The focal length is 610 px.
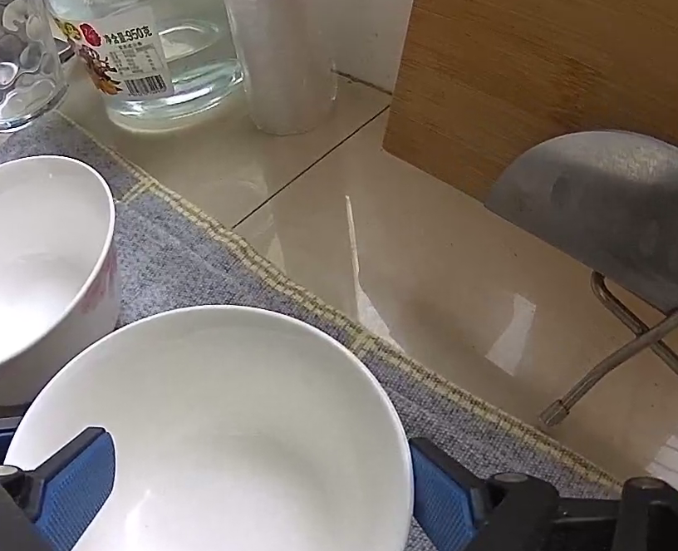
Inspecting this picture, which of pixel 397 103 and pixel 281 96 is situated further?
pixel 281 96

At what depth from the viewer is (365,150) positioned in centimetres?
30.2

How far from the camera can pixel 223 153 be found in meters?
0.310

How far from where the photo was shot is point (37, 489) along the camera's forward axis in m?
0.092

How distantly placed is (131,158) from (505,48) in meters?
0.214

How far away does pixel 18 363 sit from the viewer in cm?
17.7

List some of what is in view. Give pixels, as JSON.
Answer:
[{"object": "glass jar", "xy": [146, 13]}]

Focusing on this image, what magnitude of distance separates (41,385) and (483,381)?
157mm

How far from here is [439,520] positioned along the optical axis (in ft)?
0.366

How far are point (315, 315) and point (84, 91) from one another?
24.2cm

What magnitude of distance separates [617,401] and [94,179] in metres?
0.210

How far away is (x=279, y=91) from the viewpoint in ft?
0.980

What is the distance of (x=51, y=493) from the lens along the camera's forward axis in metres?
0.095

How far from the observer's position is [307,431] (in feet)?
0.510

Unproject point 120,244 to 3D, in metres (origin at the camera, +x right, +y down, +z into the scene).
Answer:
(-0.099, -0.014, 0.269)

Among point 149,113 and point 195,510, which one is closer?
point 195,510

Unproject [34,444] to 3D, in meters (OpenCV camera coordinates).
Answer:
(-0.082, 0.046, 0.150)

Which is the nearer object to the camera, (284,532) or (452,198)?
(284,532)
